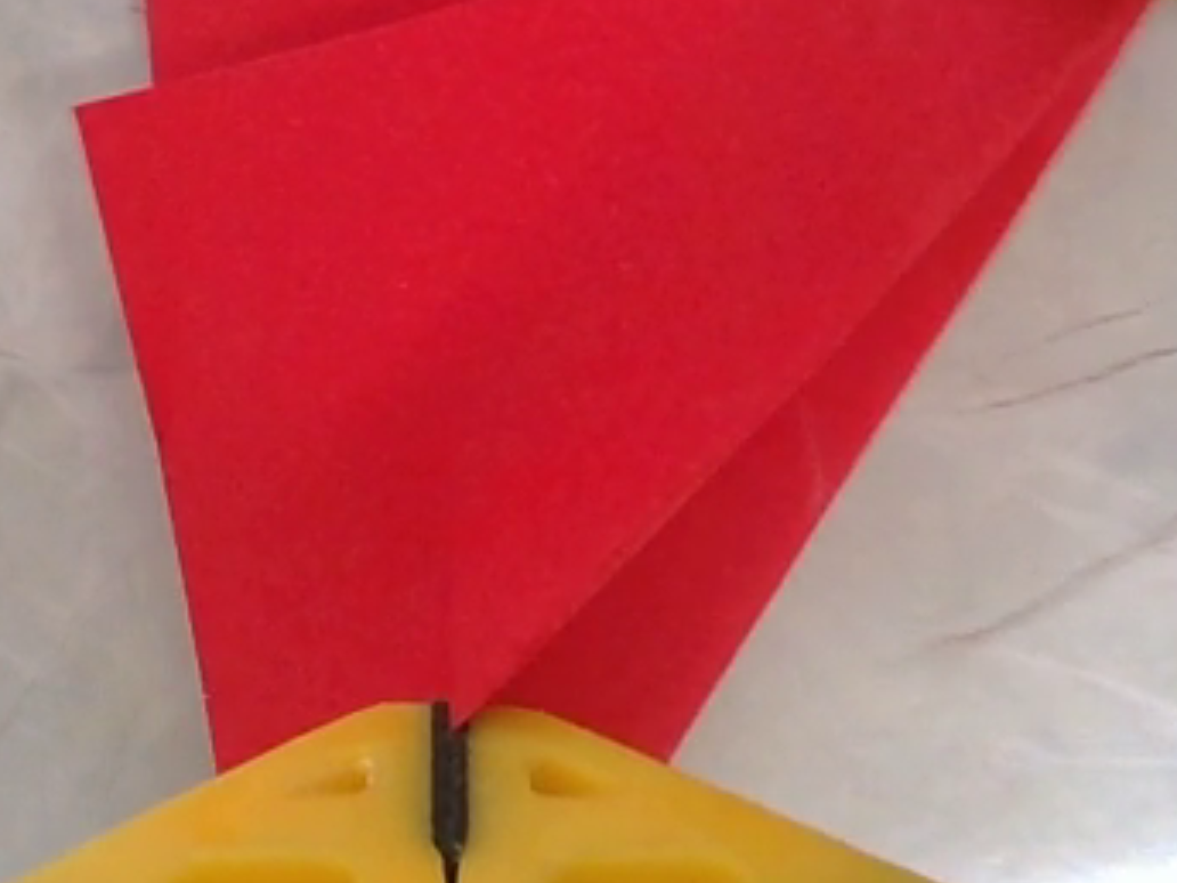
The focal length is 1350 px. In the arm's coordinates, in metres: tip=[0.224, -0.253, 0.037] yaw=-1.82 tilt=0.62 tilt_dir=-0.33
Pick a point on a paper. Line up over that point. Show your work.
Paper: at (566, 138)
Going straight down, the gripper lands at: (437, 731)
Error right in the picture ≈ 0.009 m
Error up in the picture ≈ 0.049 m
Picture right, in the arm's axes = (cos(yaw), sin(yaw)) = (cos(-1.82), sin(-1.82)) = (-0.247, -0.969)
Picture up, in the arm's axes = (-sin(yaw), cos(yaw)) = (0.969, -0.247)
Move = error right × picture right + error up × picture up = 0.009 × (-0.247, -0.969) + 0.049 × (0.969, -0.247) = (0.045, -0.021) m
Goal = tip + move = (0.224, -0.253) + (0.045, -0.021) = (0.269, -0.274) m
Distance to move = √(0.045² + (-0.021)²) = 0.050 m
Already lined up (within 0.02 m)? 0.050 ≥ 0.02, so no
